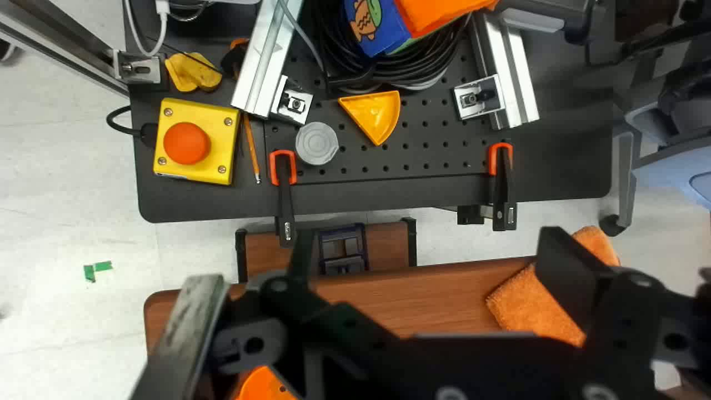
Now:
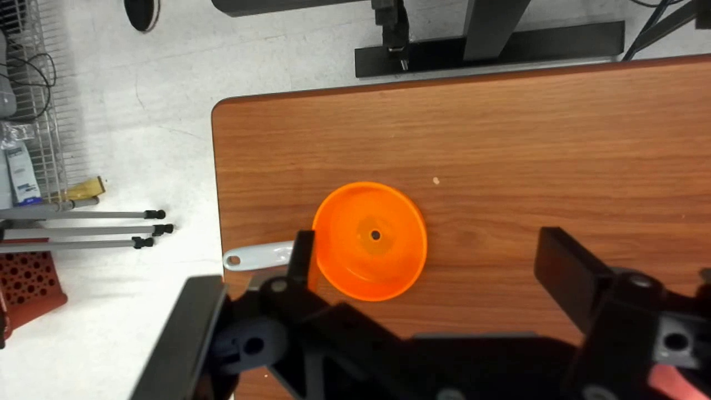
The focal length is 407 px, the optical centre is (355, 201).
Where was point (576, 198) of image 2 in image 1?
hidden
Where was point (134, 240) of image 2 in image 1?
out of view
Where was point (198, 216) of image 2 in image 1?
[32, 301]
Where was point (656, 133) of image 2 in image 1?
[444, 310]
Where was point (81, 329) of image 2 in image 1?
out of view
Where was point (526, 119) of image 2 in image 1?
[377, 305]
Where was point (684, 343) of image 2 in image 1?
on the gripper
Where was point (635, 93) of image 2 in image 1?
[433, 288]
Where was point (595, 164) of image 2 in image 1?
[415, 329]
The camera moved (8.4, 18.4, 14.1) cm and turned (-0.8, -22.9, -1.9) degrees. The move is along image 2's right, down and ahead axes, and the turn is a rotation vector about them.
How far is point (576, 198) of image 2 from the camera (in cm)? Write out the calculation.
In image 1: hidden, so can't triangulate
Depth by eye ≈ 30.1 cm
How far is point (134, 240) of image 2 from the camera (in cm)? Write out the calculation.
In image 1: out of view, so can't triangulate
Depth by eye ≈ 116.4 cm
